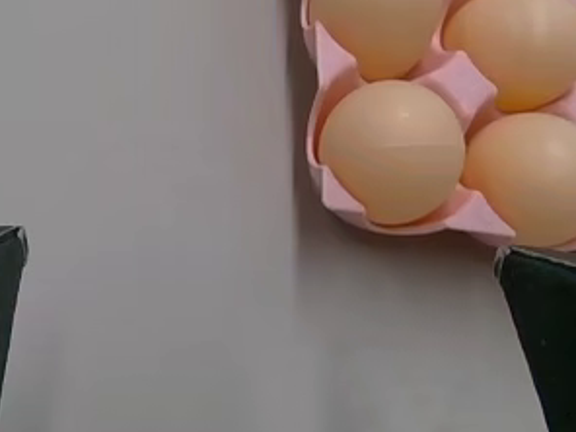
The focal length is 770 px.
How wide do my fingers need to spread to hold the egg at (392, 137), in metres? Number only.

0.035

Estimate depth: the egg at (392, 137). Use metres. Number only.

0.197

